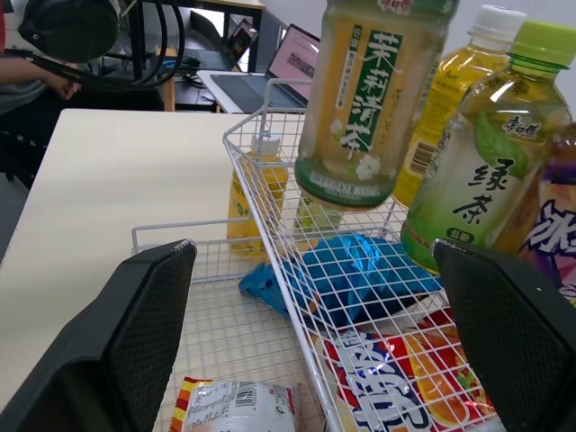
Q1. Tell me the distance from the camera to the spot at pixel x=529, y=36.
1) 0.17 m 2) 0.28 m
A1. 1

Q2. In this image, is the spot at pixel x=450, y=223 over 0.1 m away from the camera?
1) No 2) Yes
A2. 2

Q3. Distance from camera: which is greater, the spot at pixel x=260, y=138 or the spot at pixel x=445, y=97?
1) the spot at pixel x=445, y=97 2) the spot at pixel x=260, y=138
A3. 2

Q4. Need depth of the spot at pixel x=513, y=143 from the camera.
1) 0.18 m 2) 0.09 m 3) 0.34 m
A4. 1

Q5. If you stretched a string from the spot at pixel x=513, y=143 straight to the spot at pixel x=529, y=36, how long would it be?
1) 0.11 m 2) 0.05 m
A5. 2

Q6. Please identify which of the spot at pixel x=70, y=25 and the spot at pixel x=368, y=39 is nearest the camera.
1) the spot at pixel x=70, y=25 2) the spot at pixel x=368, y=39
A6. 2

